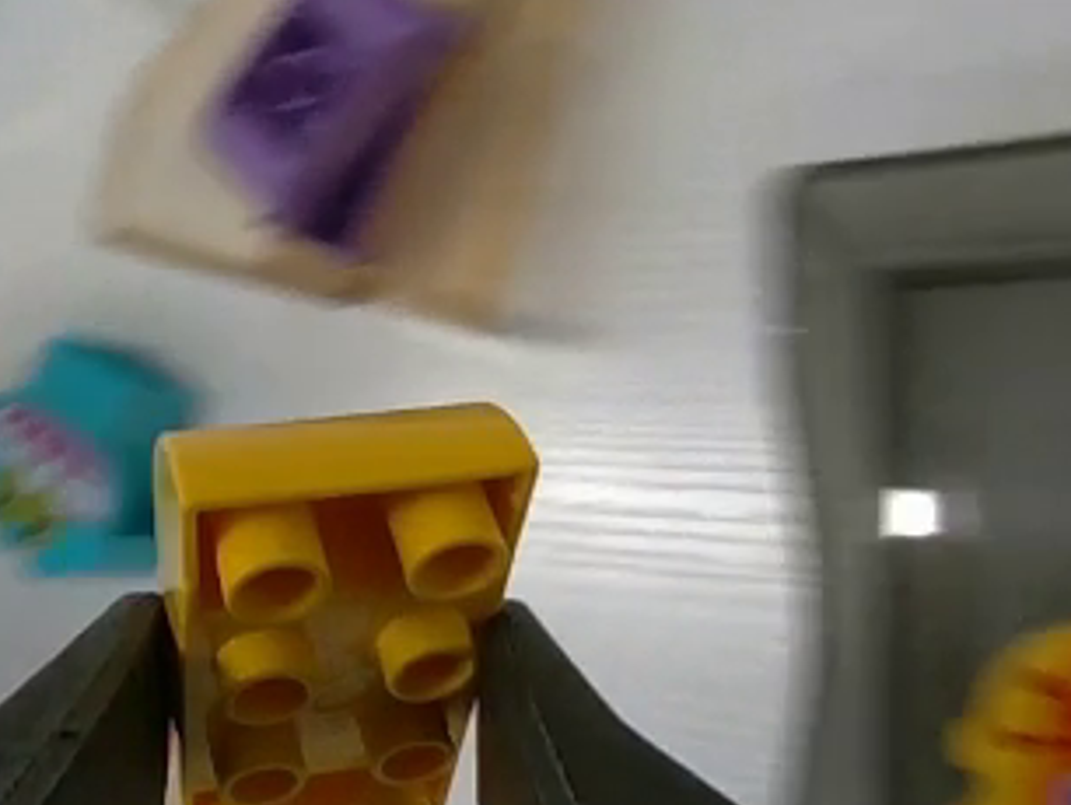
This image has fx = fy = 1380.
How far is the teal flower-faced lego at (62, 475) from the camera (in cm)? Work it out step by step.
True size ≈ 6.4 cm
Endpoints: (36, 573), (98, 343)
Apparent size = sqrt((98 - 36)^2 + (573 - 343)^2) = 238 px
Distance = focal length * true size / apparent size = 1380 * 6.4 / 238 = 37.1 cm
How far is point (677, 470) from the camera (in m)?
0.314
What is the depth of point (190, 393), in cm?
38.3
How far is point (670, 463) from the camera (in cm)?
31.5
